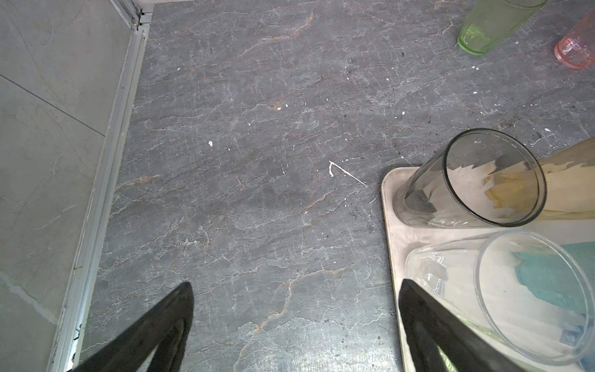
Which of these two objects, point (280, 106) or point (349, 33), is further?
point (349, 33)

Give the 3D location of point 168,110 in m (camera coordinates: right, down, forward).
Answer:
(-0.231, -0.111, 0.373)

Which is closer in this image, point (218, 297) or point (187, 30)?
point (218, 297)

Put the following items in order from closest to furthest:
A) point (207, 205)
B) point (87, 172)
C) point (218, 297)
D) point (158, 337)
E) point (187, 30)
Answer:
point (158, 337), point (218, 297), point (207, 205), point (87, 172), point (187, 30)

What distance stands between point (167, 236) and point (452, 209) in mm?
357

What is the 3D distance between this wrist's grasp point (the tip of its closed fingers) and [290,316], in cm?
21.8

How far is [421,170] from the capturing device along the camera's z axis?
0.747 ft

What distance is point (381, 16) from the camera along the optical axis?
427mm

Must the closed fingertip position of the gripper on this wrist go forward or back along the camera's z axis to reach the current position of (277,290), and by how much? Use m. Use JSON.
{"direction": "forward", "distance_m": 0.190}

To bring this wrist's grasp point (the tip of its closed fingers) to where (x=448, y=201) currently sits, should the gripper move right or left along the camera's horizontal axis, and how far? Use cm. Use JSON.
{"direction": "right", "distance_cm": 13.2}

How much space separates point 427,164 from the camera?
8.46 inches

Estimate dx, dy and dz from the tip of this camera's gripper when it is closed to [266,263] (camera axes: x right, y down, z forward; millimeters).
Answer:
(-43, 64, 200)

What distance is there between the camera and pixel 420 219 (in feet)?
0.832

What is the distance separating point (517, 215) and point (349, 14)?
436mm

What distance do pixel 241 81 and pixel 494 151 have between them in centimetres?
37.6

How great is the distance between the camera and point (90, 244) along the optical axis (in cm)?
32.0

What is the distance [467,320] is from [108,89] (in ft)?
2.107

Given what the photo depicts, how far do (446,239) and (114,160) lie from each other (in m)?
0.539

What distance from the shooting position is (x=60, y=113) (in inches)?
13.24

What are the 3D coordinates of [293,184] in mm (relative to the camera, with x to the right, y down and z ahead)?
(-6, 11, 327)

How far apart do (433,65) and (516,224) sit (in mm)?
329

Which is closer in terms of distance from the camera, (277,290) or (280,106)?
(277,290)

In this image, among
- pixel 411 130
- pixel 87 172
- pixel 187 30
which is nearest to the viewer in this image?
pixel 411 130

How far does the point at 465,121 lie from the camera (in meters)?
0.353

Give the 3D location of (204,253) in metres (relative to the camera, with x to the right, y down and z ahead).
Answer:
(-0.135, 0.103, 0.300)

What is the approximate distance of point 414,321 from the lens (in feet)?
0.275

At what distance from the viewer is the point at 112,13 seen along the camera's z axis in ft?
1.447
